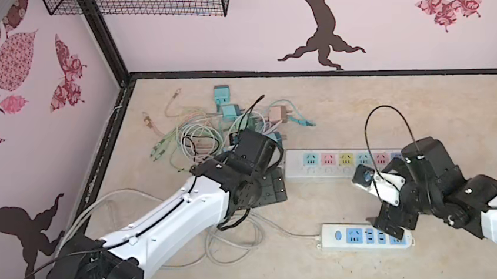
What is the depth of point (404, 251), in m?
0.89
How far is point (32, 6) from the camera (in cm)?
86.6
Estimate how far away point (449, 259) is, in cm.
89.2
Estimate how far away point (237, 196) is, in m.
0.63
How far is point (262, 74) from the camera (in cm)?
127.3
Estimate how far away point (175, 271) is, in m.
0.88
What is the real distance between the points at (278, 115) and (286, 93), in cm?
11.2
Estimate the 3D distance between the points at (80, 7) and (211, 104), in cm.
39.4
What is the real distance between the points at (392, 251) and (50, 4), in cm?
86.7
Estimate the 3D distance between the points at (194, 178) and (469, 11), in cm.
89.1
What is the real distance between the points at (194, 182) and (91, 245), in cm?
15.4
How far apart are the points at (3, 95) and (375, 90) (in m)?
0.85
